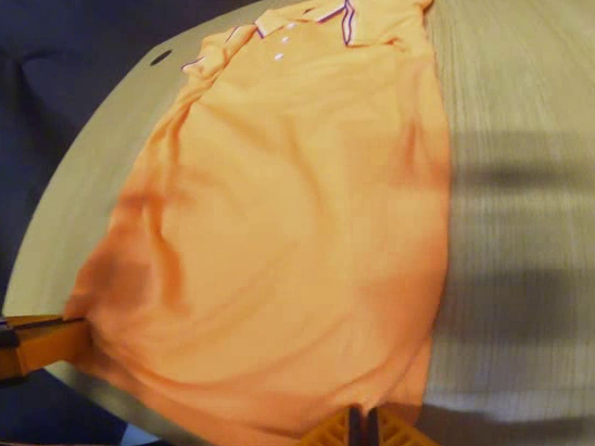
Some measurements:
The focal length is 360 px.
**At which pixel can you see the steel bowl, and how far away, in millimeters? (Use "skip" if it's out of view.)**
skip

